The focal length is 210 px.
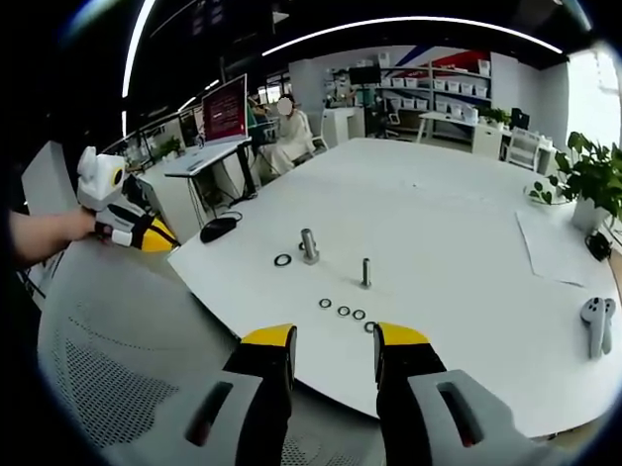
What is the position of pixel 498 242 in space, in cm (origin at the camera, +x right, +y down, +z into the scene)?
(41.3, 2.2, 32.2)

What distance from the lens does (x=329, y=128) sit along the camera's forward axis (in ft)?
11.679

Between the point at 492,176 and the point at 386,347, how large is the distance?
0.885 m

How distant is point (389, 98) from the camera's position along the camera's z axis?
15.312ft

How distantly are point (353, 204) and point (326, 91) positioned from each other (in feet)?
19.411

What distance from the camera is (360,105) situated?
3.785 meters

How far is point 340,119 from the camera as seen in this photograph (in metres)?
3.520

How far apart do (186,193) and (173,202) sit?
17.3cm

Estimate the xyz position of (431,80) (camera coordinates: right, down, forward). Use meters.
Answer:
(3.038, -4.006, 3.642)

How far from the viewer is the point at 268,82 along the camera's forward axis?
4.917m

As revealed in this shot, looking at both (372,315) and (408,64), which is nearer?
(372,315)

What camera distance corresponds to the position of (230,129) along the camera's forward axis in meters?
0.696

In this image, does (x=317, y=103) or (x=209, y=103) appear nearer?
(x=209, y=103)

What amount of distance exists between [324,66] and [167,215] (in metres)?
5.705

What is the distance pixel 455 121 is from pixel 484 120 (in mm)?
849

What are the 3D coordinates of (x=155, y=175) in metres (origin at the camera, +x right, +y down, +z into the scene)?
(-1.768, -0.642, 1.814)

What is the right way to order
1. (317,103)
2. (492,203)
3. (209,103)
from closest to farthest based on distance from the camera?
(492,203) → (209,103) → (317,103)

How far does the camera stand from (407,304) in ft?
0.919

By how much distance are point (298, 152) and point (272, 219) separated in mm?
2027

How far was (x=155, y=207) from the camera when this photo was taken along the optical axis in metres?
2.044

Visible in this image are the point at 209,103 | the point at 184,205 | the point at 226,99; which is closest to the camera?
the point at 226,99

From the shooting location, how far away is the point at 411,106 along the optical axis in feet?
14.336

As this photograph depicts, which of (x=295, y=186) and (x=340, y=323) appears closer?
(x=340, y=323)
